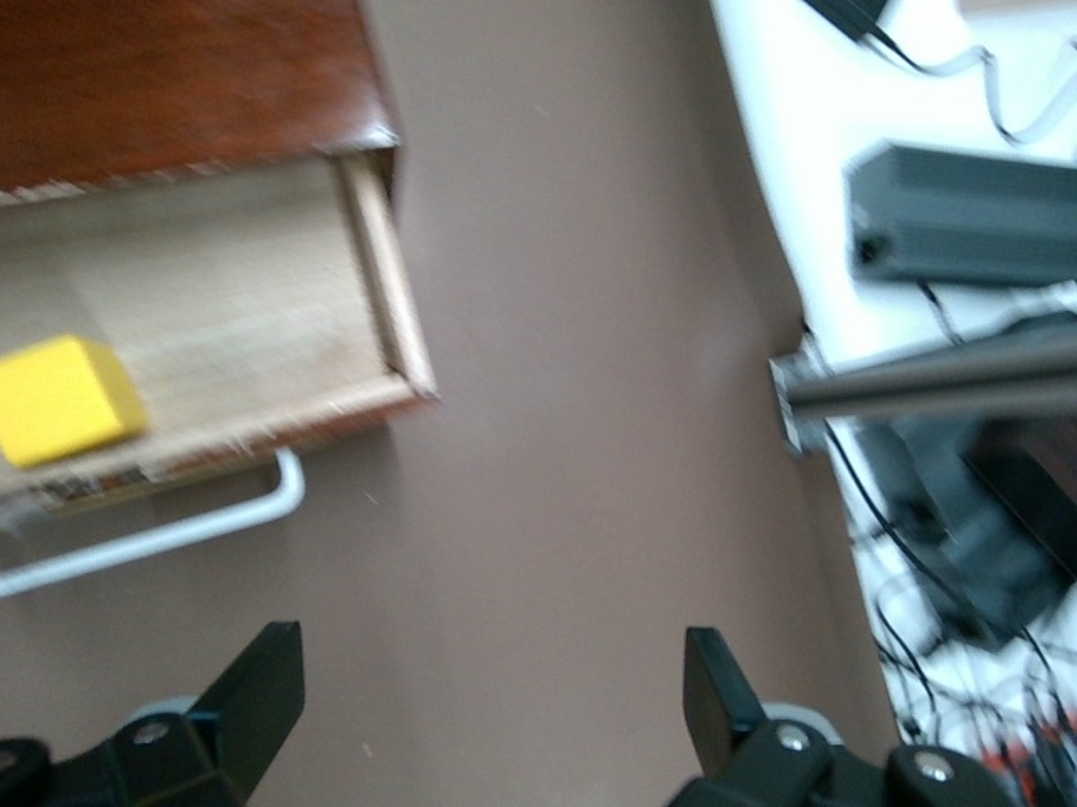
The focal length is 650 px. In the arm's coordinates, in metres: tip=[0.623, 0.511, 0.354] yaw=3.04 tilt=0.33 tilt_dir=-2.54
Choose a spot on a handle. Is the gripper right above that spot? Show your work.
Handle: pixel (170, 535)
Going straight down, the gripper lands at: (407, 527)
Offset right in the picture: about -0.131 m
Offset up in the picture: about 0.012 m
Picture right, in the arm's axes = (cos(yaw), sin(yaw)) = (cos(3.04), sin(3.04)) = (-0.995, 0.101)
Picture up, in the arm's axes = (-sin(yaw), cos(yaw)) = (-0.101, -0.995)
Move = offset right * picture right + offset up * picture up = -0.131 * (-0.995, 0.101) + 0.012 * (-0.101, -0.995) = (0.129, -0.025) m
Goal = tip + move = (0.623, 0.511) + (0.129, -0.025) = (0.752, 0.486) m
Distance to move = sqrt(0.129^2 + (-0.025)^2) = 0.131 m
Lined up (within 0.02 m)? 0.131 >= 0.02, so no
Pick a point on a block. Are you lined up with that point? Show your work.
Block: pixel (64, 402)
Going straight down, the gripper lands at: (407, 527)
Offset right in the picture: about -0.173 m
Offset up in the picture: about 0.078 m
Picture right, in the arm's axes = (cos(yaw), sin(yaw)) = (cos(3.04), sin(3.04)) = (-0.995, 0.101)
Picture up, in the arm's axes = (-sin(yaw), cos(yaw)) = (-0.101, -0.995)
Move = offset right * picture right + offset up * picture up = -0.173 * (-0.995, 0.101) + 0.078 * (-0.101, -0.995) = (0.164, -0.095) m
Goal = tip + move = (0.623, 0.511) + (0.164, -0.095) = (0.787, 0.416) m
Distance to move = sqrt(0.164^2 + (-0.095)^2) = 0.190 m
Lined up (within 0.02 m)? 0.190 >= 0.02, so no
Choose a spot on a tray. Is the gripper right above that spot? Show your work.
Tray: pixel (236, 303)
Going straight down, the gripper lands at: (407, 527)
Offset right in the picture: about -0.106 m
Offset up in the picture: about 0.140 m
Picture right, in the arm's axes = (cos(yaw), sin(yaw)) = (cos(3.04), sin(3.04)) = (-0.995, 0.101)
Picture up, in the arm's axes = (-sin(yaw), cos(yaw)) = (-0.101, -0.995)
Move = offset right * picture right + offset up * picture up = -0.106 * (-0.995, 0.101) + 0.140 * (-0.101, -0.995) = (0.091, -0.150) m
Goal = tip + move = (0.623, 0.511) + (0.091, -0.150) = (0.714, 0.361) m
Distance to move = sqrt(0.091^2 + (-0.150)^2) = 0.175 m
Lined up (within 0.02 m)? 0.175 >= 0.02, so no
